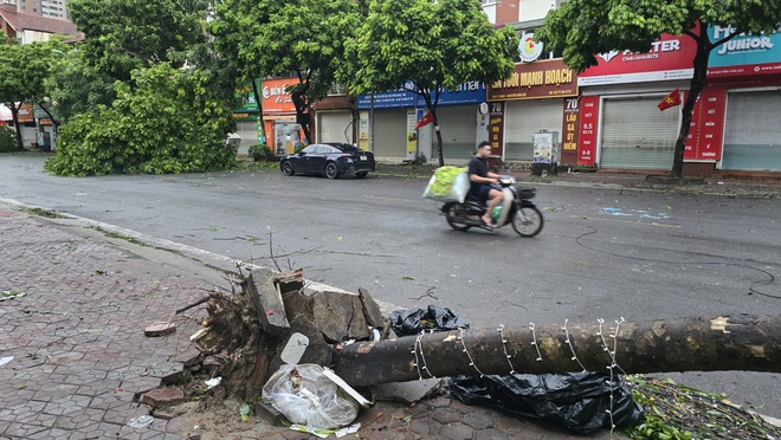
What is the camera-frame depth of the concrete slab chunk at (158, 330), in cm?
482.2
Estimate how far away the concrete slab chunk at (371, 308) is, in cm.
414.8
